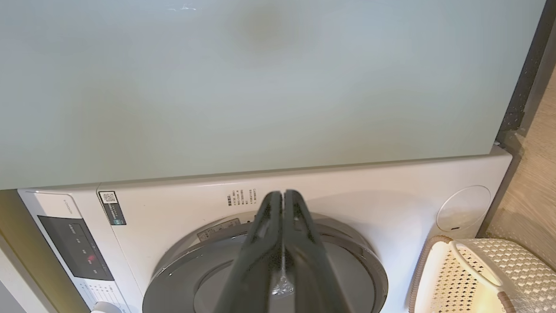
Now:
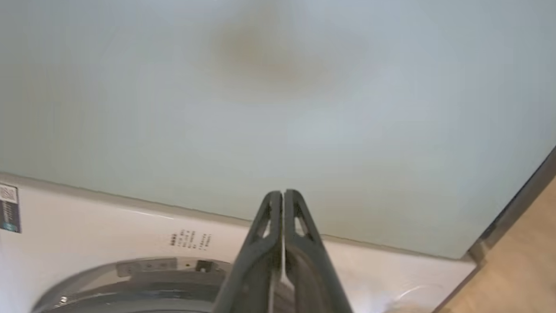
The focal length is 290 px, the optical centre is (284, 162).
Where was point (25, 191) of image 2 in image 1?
[120, 192]
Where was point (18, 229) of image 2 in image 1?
[123, 222]
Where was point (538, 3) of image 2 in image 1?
out of view
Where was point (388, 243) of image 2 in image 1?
[410, 156]
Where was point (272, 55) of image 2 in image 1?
[247, 31]
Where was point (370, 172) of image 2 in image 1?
[366, 97]
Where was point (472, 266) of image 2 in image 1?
[508, 157]
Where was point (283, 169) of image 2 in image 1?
[291, 118]
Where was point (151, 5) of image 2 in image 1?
[152, 30]
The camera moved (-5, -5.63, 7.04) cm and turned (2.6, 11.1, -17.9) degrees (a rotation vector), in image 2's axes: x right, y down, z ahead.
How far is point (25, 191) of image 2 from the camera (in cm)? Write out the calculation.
Same point in image 1: (120, 192)
Lens distortion: too large to triangulate
Depth by eye ≈ 28.8 cm
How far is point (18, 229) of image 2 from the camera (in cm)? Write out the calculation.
Same point in image 1: (123, 222)
Lens distortion: too large to triangulate
Depth by eye ≈ 30.9 cm
